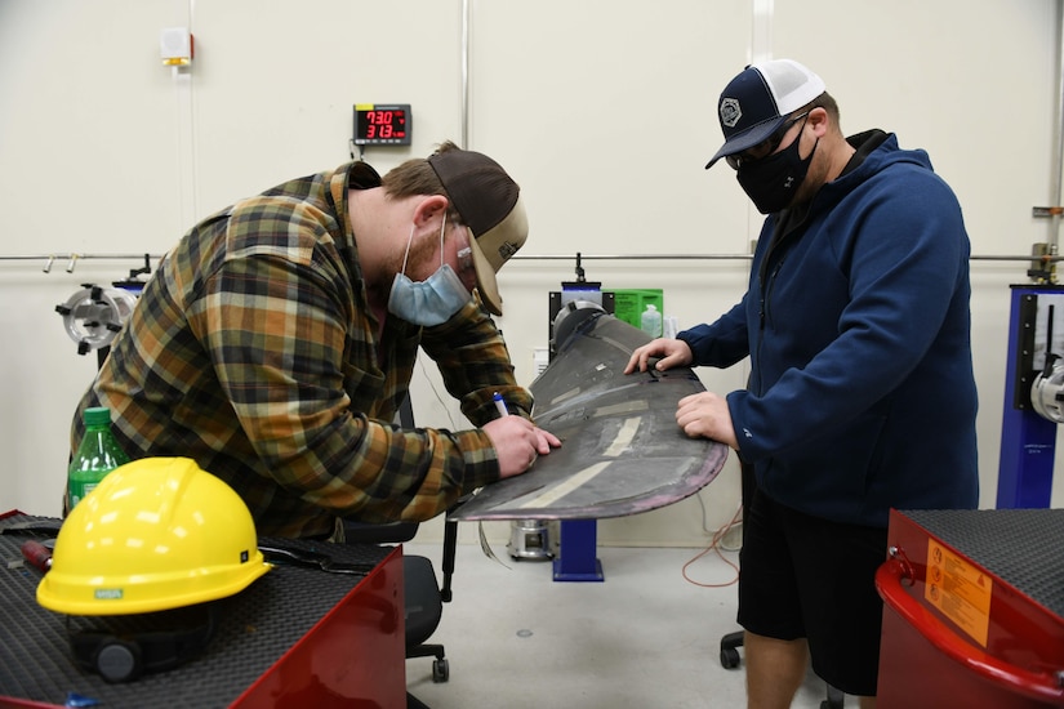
Q1. For the green plastic bottle and the point at (472, 170), whose distance to the camera is larger?
A1. point at (472, 170)

Q2. Compute the depth of the black face mask at (775, 177) in camera coordinates. (Unit: m) Roughly is fine. Just the number.
A2. 1.4

Q3. Say the depth of the yellow hard hat. (Unit: m) Roughly is fine. Just the number.
A3. 0.8

Q4. So how far away from us is the blue surgical face mask at (427, 291) in this picture, in m? Roughly is fine. Just the number.
A4. 1.3

